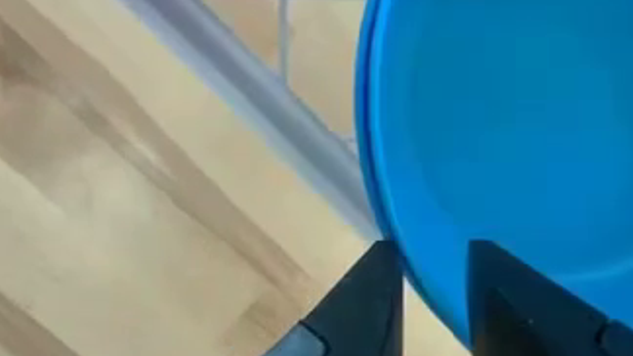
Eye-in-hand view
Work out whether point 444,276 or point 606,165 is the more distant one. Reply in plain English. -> Point 606,165.
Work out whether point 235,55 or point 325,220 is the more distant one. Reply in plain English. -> Point 325,220.
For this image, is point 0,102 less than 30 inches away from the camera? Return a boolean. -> true
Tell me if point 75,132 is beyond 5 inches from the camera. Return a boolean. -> true
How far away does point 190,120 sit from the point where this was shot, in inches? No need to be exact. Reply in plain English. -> It's 12 inches away.
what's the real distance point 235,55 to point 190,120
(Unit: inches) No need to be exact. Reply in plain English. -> About 6 inches, straight-line.
